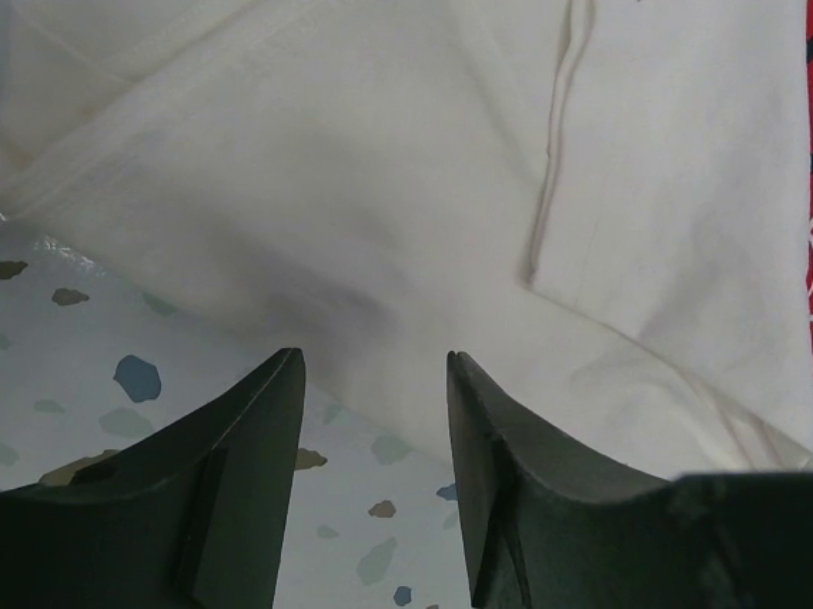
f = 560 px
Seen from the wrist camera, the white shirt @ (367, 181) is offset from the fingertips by 0.3 centimeters left.
